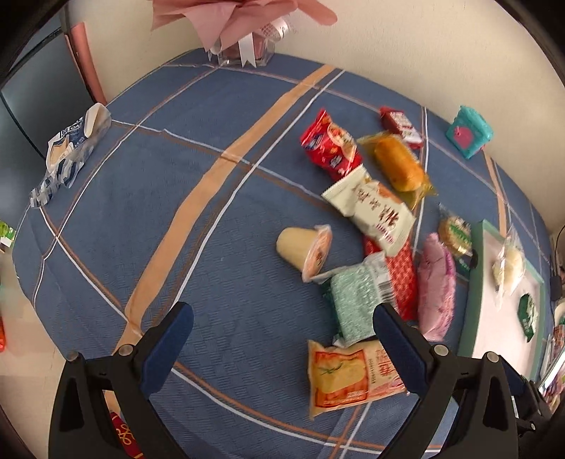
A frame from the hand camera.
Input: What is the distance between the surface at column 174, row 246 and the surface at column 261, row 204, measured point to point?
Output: Approx. 9.5 cm
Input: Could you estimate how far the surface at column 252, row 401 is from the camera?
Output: Approx. 14.6 cm
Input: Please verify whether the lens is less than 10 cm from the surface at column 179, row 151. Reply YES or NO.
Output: NO
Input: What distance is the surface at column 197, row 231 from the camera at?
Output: Approx. 20.0 cm
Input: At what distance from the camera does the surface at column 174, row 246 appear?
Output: Approx. 19.2 cm
